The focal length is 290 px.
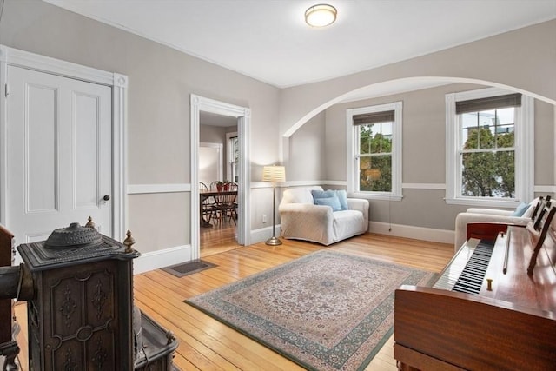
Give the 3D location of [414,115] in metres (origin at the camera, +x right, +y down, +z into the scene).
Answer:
(2.40, -1.22, 5.14)

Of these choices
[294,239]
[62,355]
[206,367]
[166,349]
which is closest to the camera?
[62,355]

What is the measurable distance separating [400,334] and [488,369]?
0.25 metres

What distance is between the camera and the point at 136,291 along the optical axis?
9.27 feet

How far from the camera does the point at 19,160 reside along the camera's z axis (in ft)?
8.16

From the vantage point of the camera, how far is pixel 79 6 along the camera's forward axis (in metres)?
2.73

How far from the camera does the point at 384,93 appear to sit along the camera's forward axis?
543cm

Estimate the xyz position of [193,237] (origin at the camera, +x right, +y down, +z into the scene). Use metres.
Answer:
(-1.11, 0.68, 3.85)

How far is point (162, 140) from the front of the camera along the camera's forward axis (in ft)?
11.4

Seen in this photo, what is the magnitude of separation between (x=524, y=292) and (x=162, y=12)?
337 centimetres

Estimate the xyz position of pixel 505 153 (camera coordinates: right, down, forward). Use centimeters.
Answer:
(341, -48, 440)

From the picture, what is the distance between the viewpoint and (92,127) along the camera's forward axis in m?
2.92

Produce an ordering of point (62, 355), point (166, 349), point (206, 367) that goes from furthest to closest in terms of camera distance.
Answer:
point (206, 367) > point (166, 349) > point (62, 355)

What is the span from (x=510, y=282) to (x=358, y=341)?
44.5 inches

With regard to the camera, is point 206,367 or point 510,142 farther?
point 510,142

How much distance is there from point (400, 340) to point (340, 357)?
94cm

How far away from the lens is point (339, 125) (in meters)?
6.14

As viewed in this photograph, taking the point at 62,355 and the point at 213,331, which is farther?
the point at 213,331

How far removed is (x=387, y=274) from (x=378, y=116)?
10.9ft

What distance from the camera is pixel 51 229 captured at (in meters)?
2.71

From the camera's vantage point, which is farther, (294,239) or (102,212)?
(294,239)

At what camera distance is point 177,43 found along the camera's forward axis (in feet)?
11.4

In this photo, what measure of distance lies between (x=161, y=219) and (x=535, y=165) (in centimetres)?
503
